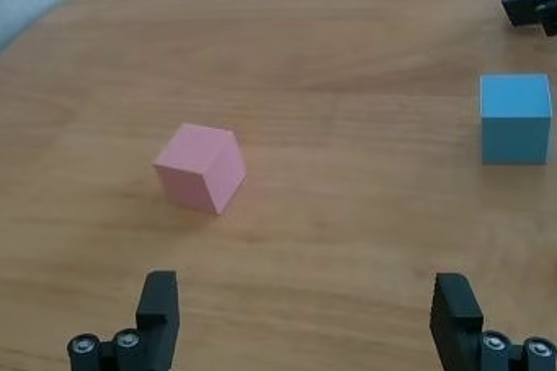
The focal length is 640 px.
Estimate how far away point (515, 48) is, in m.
0.366
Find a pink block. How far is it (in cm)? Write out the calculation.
Location: (198, 167)
Edges: (178, 203), (224, 129)
Size in pixels = sqrt((224 - 178)^2 + (203 - 129)^2) = 87 px
True size: about 4.4 cm
Distance from the camera = focal length * true size / size in pixels = 640 * 4.4 / 87 = 32.4 cm
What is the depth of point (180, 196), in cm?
32.3
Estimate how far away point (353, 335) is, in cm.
25.4
